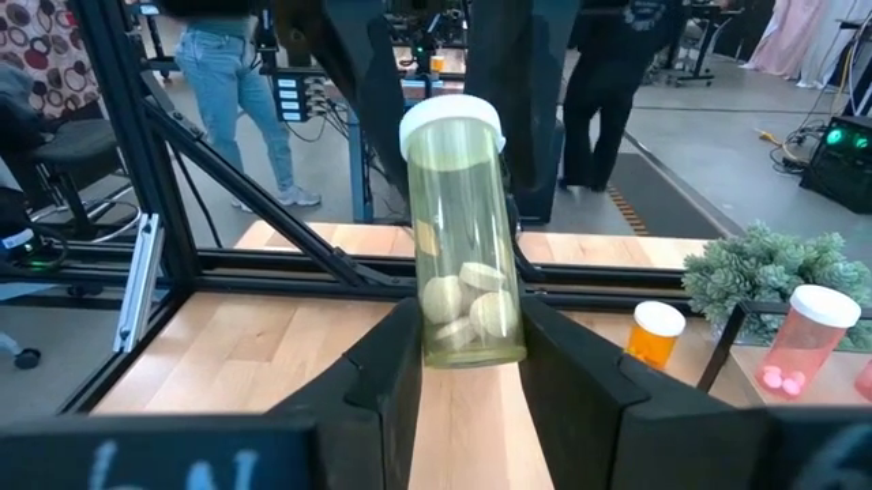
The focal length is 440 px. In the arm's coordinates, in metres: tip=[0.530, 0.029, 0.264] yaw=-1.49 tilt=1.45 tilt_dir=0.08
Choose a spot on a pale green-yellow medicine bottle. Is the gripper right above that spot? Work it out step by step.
Pale green-yellow medicine bottle: pixel (463, 233)
Spot straight below the gripper: (478, 316)
Gap right in the image ≈ -0.004 m
Gap up in the image ≈ 0.000 m
Image right, in the arm's axes = (cos(yaw), sin(yaw)) = (cos(-1.49), sin(-1.49)) = (0.081, -0.997)
Image up, in the arm's axes = (-sin(yaw), cos(yaw)) = (0.997, 0.081)
Move = gap right · image right + gap up · image up = -0.004 · (0.081, -0.997) + 0.000 · (0.997, 0.081) = (0.000, 0.004) m
Target = tip + move = (0.530, 0.029) + (0.000, 0.004) = (0.530, 0.033) m
Length of the move = √(0.000² + 0.004²) = 0.004 m
Lined up (within 0.02 m)? 0.004 < 0.02, so yes
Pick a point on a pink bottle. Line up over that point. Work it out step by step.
Pink bottle: pixel (804, 339)
Spot straight below the gripper: (478, 316)
Gap right in the image ≈ 0.184 m
Gap up in the image ≈ 0.089 m, after correcting for the viewing angle (in raw pixels, the point is below the landing spot)
Image right, in the arm's axes = (cos(yaw), sin(yaw)) = (cos(-1.49), sin(-1.49)) = (0.081, -0.997)
Image up, in the arm's axes = (-sin(yaw), cos(yaw)) = (0.997, 0.081)
Move = gap right · image right + gap up · image up = 0.184 · (0.081, -0.997) + 0.089 · (0.997, 0.081) = (0.104, -0.176) m
Target = tip + move = (0.530, 0.029) + (0.104, -0.176) = (0.634, -0.147) m
Length of the move = √(0.104² + (-0.176)²) = 0.204 m
Lined up before the move (within 0.02 m)? 0.204 ≥ 0.02, so no
